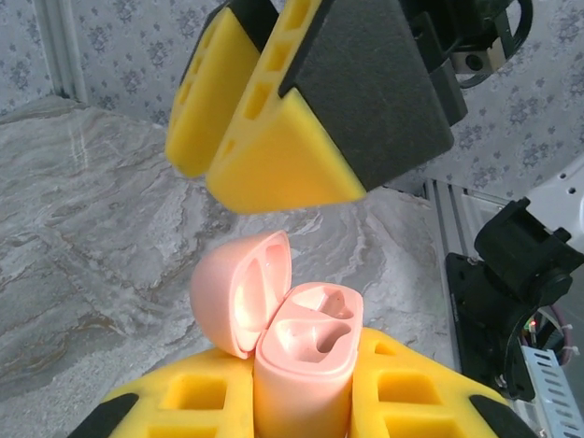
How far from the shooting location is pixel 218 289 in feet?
0.23

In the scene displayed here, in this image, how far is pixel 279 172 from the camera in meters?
0.09

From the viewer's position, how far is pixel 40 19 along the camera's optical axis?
0.64 m

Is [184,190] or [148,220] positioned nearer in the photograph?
[148,220]

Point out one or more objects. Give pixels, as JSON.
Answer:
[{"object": "pink charging case", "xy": [306, 362]}]

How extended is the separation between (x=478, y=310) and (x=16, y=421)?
0.45 metres

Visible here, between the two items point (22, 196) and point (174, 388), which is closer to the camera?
point (174, 388)

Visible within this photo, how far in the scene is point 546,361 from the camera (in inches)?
16.13

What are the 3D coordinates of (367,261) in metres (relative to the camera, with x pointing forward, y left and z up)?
(0.484, -0.100, -0.055)

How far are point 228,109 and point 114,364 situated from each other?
0.28 meters

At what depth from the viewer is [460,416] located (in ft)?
0.18

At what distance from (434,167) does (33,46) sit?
29.81 inches

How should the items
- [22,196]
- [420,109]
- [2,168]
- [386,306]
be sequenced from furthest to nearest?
[2,168] > [22,196] > [386,306] > [420,109]

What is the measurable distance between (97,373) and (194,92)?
0.28 m

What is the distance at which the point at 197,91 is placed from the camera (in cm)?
13.9

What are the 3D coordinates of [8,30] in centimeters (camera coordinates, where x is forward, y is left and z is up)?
(60.1, 46.4, 30.9)

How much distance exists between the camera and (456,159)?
0.66 metres

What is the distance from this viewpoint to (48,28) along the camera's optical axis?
2.154ft
